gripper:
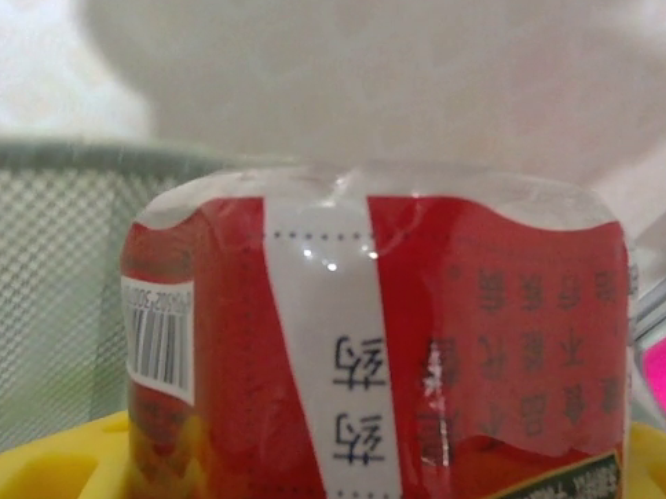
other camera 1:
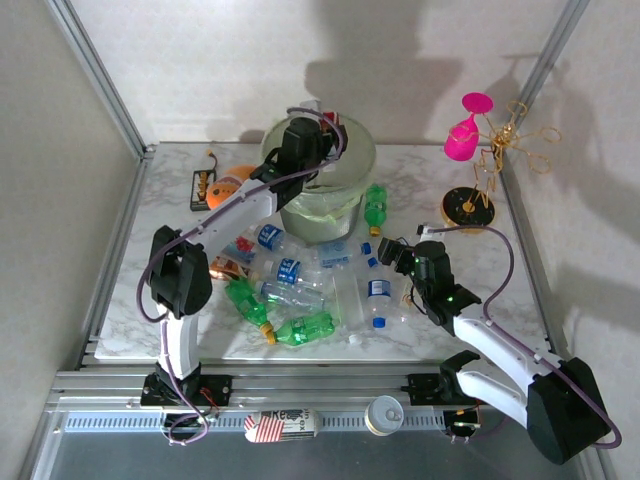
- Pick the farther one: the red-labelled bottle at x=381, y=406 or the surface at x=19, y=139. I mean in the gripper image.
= surface at x=19, y=139
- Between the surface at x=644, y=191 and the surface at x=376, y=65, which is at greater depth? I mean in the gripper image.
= surface at x=644, y=191
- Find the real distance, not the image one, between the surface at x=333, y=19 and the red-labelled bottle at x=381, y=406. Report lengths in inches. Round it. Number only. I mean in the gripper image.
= 11
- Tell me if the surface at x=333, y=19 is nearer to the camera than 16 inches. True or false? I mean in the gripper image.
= True
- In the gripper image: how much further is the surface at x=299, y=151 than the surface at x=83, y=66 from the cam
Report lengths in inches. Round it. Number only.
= 3
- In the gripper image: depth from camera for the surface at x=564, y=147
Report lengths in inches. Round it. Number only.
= 16
